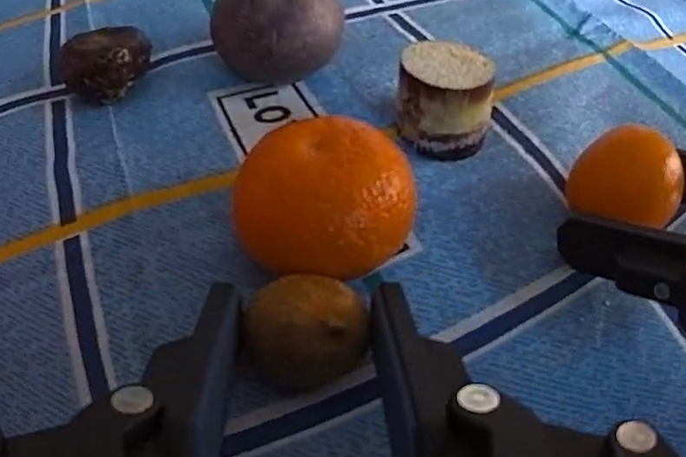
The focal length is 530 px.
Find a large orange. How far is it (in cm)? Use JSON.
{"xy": [325, 197], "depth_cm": 12.4}
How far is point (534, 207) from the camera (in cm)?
16.0
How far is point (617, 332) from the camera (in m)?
0.126
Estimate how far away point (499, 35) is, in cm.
23.1
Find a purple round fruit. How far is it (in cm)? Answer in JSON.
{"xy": [277, 18], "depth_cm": 17.7}
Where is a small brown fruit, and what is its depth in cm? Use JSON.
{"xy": [307, 349], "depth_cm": 10.9}
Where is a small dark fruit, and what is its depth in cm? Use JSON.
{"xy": [104, 63], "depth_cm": 18.6}
